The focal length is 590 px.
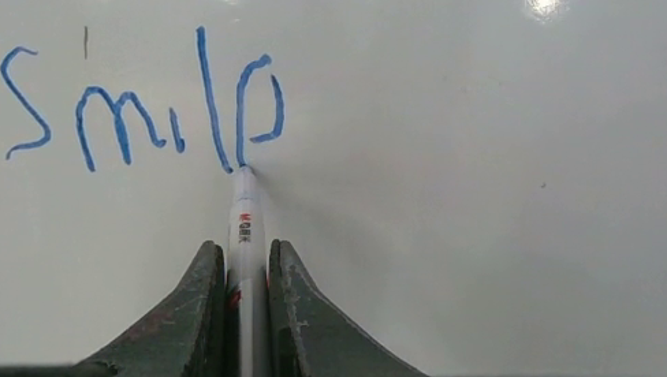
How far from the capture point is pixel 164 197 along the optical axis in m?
0.217

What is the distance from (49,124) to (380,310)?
14.2 cm

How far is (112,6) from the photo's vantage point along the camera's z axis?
0.617 ft

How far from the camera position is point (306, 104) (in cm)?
19.0

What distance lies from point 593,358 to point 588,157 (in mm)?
72

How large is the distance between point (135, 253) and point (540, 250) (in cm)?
14.9

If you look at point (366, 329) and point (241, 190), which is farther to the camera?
point (366, 329)

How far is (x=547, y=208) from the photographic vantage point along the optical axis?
18.7 cm

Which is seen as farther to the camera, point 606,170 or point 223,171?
point 223,171

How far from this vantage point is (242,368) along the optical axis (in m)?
0.095

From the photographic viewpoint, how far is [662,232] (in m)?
0.183

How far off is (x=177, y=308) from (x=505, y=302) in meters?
0.136

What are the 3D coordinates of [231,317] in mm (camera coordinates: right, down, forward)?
(-20, 25, 113)

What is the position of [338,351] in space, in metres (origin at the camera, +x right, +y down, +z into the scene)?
(0.000, 0.023, 0.083)

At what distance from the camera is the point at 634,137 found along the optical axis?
17.3cm

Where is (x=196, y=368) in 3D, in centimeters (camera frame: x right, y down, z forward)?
(-1.8, 2.4, 7.7)

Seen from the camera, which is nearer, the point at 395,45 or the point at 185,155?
the point at 395,45

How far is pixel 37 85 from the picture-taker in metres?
0.208

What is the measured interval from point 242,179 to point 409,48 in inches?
2.63

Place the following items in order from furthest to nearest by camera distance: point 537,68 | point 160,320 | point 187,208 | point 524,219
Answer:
point 187,208
point 524,219
point 537,68
point 160,320

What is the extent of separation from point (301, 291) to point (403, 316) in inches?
4.55

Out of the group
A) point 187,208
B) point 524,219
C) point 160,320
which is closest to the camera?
point 160,320

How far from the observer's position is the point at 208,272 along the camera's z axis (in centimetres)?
11.7
